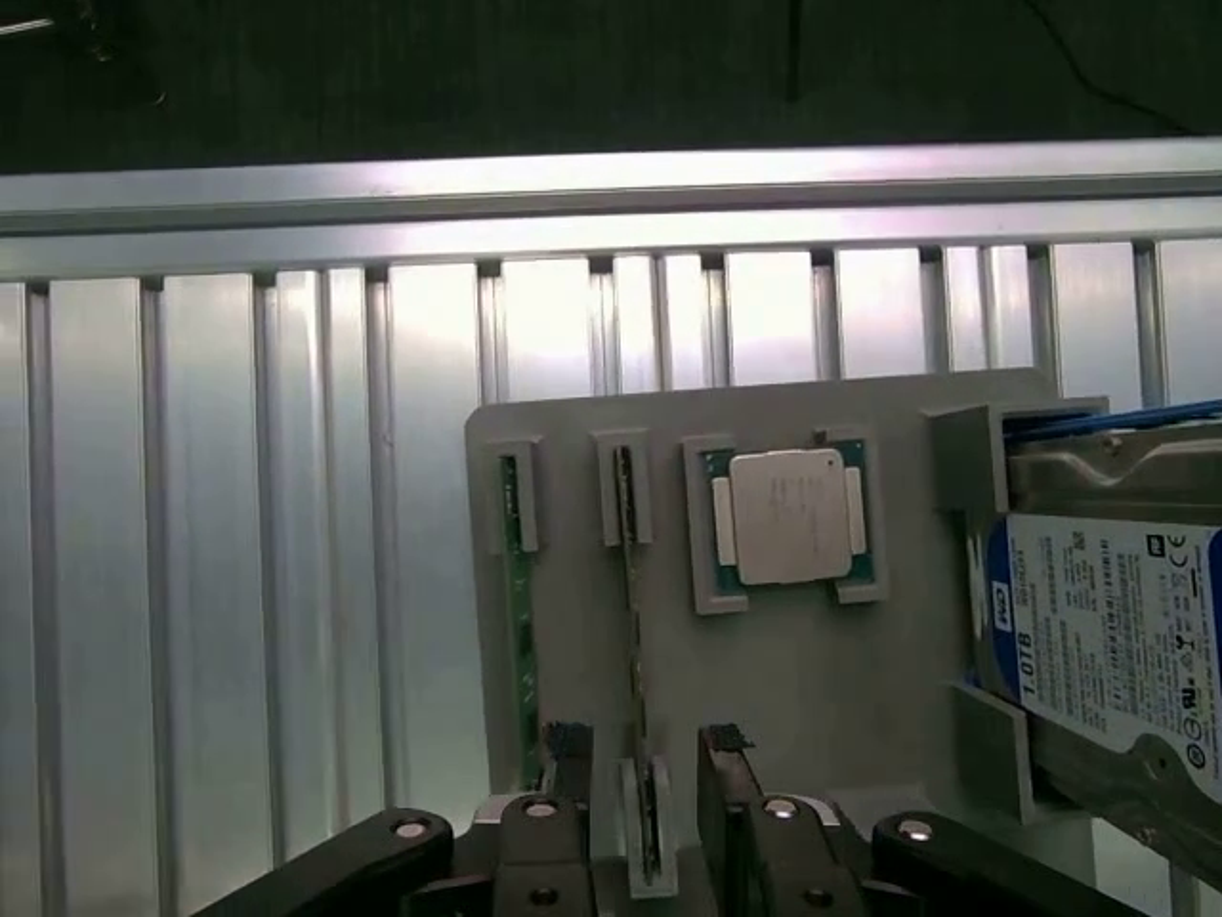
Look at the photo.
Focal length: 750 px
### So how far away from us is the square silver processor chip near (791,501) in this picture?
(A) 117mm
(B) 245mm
B

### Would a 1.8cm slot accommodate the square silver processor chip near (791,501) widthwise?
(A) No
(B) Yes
A

